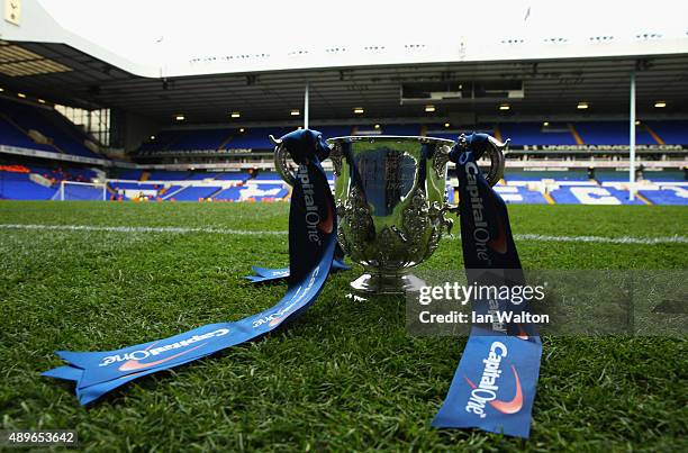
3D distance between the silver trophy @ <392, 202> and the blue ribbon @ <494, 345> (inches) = 13.3
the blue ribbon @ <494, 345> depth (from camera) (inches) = 26.1
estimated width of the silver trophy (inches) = 13.1
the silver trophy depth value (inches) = 36.2
